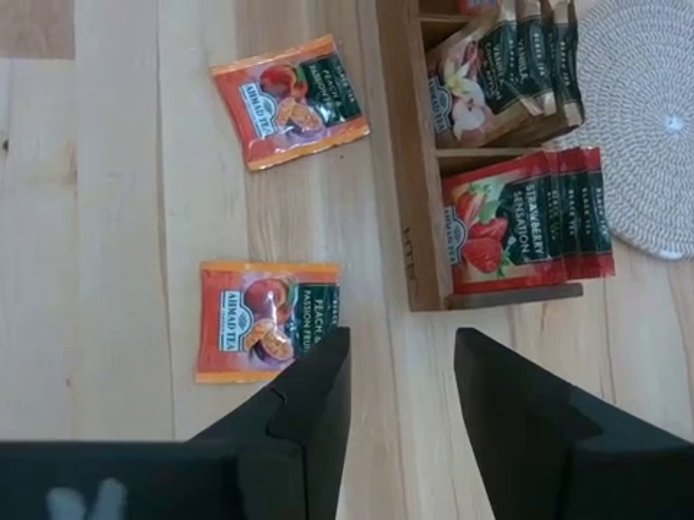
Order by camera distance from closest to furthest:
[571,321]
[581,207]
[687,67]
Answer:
[581,207], [571,321], [687,67]

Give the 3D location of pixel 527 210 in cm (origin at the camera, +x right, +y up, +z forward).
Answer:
(9.0, 2.5, 23.2)

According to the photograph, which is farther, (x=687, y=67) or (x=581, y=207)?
(x=687, y=67)

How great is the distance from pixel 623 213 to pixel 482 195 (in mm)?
129

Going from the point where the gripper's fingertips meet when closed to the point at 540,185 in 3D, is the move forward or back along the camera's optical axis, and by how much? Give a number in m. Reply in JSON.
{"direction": "forward", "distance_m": 0.120}

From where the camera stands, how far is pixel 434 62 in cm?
27.0

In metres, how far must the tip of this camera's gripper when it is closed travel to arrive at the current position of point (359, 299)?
0.165

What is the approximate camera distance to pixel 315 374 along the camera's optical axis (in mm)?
80

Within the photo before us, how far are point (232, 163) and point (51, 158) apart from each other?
9.3 cm

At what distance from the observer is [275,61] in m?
0.278

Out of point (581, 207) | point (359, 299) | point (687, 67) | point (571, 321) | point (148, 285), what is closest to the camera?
point (581, 207)

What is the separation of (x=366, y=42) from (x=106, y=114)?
160mm

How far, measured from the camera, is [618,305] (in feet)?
1.012

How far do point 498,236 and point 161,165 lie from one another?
18.6 cm

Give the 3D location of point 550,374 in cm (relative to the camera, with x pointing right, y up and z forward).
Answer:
(3.5, -2.0, 7.9)

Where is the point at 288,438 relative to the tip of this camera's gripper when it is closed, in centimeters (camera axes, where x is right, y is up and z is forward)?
(-2.0, -0.3, -5.0)

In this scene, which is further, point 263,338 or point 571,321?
point 571,321

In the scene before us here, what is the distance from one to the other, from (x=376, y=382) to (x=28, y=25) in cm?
27.5

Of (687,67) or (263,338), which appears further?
(687,67)

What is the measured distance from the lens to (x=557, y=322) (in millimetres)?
298

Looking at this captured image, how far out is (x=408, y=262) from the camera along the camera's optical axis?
0.901ft

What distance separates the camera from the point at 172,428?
24.5 cm

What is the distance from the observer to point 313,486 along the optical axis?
0.208 ft

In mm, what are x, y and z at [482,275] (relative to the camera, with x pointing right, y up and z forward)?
(72, -8, 247)

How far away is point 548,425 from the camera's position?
2.47 inches

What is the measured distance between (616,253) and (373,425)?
0.201m

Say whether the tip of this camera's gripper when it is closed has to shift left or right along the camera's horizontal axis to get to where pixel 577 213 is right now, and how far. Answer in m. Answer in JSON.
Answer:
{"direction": "right", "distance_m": 0.102}
